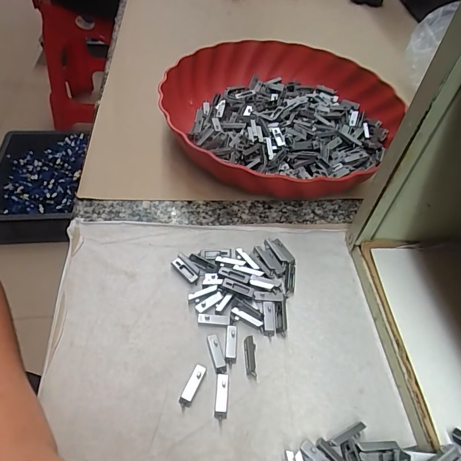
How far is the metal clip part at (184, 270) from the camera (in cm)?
29.0
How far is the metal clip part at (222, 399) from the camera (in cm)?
23.5
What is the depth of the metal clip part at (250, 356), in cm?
25.1
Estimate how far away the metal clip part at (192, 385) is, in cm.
23.7
